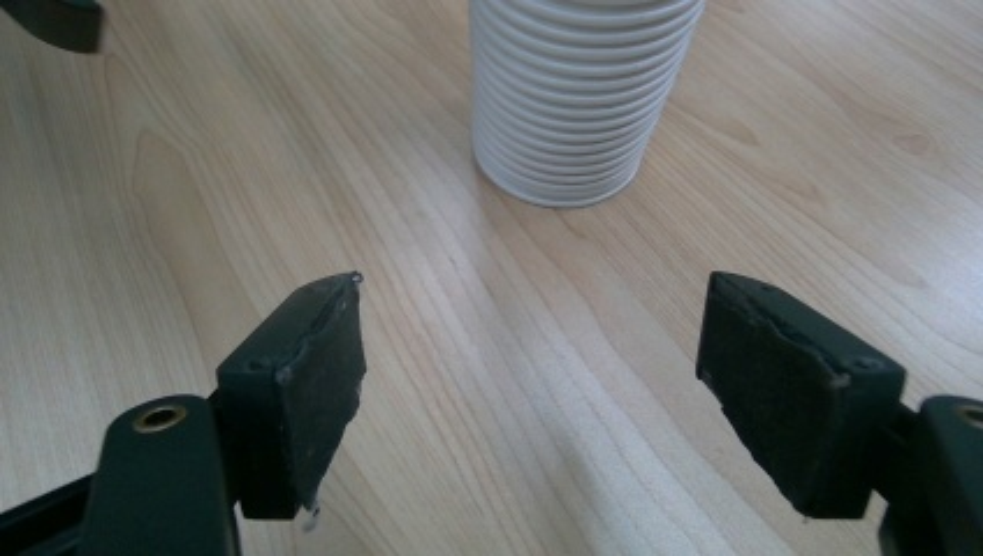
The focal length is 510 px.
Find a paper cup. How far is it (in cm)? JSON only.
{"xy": [576, 59], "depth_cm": 14.1}
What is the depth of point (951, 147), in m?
0.219
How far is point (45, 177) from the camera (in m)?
0.207
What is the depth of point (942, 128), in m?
0.224
